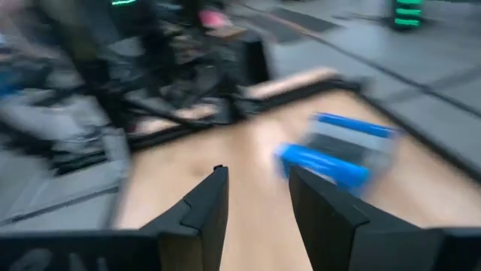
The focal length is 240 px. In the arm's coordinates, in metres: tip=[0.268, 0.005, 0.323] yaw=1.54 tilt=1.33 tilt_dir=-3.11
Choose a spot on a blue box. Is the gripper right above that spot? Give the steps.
Blue box: pixel (338, 154)
Going straight down, the gripper lands: below the picture
Gap right in the picture ≈ 0.124 m
Gap up in the picture ≈ 0.309 m
Picture right, in the arm's axes = (cos(yaw), sin(yaw)) = (cos(1.54), sin(1.54)) = (0.031, 1.000)
Picture up, in the arm's axes = (-sin(yaw), cos(yaw)) = (-1.000, 0.031)
Move = gap right * picture right + gap up * picture up = 0.124 * (0.031, 1.000) + 0.309 * (-1.000, 0.031) = (-0.305, 0.134) m
New position = tip + move = (0.268, 0.005) + (-0.305, 0.134) = (-0.037, 0.139) m
Distance to move = sqrt((-0.305)^2 + 0.134^2) = 0.333 m
Lined up (within 0.02 m)? 0.333 >= 0.02, so no
